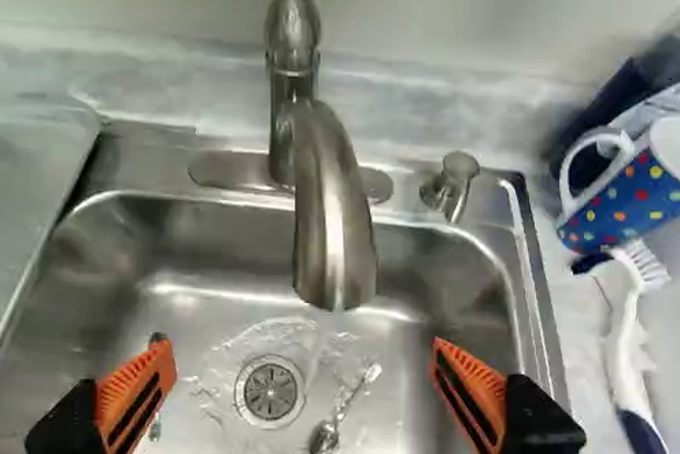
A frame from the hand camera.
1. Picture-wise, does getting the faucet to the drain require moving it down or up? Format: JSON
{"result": "down"}
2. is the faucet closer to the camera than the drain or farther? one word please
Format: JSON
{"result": "closer"}
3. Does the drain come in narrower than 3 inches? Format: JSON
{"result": false}
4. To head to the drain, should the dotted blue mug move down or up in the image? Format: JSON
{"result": "down"}
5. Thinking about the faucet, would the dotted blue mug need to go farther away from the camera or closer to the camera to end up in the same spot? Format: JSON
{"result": "closer"}
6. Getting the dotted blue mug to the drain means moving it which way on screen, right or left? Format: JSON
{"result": "left"}
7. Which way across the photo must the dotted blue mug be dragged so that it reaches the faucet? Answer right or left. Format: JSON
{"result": "left"}
